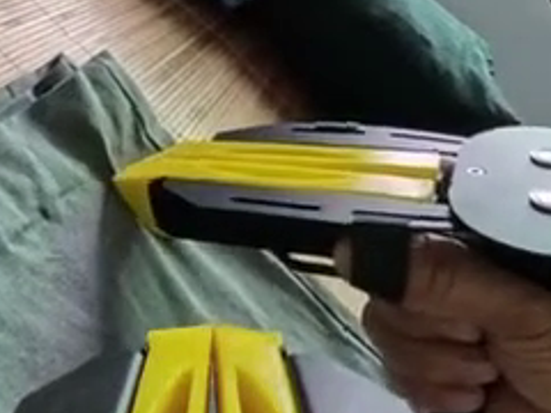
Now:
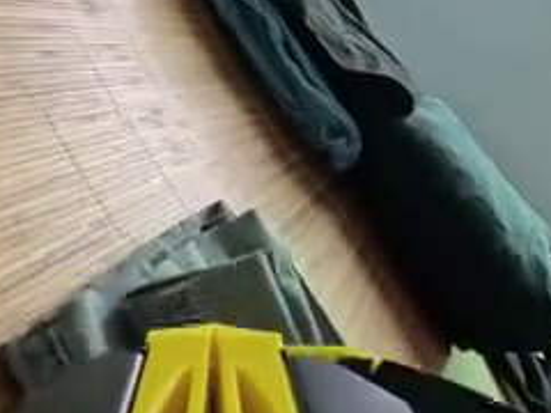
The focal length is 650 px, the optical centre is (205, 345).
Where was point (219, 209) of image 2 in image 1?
[59, 63]
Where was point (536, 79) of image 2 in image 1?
out of view
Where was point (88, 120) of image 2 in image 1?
out of view
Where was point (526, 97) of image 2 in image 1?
out of view
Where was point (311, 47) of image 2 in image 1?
out of view
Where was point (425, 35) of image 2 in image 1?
out of view
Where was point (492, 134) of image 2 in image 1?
out of view
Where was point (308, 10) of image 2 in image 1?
out of view
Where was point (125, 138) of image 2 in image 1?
out of view
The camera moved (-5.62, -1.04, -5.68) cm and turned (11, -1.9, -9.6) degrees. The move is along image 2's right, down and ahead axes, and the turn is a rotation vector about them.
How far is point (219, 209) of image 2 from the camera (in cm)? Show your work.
In image 1: (59, 63)
Lens distortion: too large to triangulate
Depth ≈ 41.3 cm
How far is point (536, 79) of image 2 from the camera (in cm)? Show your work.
In image 1: out of view, so can't triangulate
Depth ≈ 216.1 cm
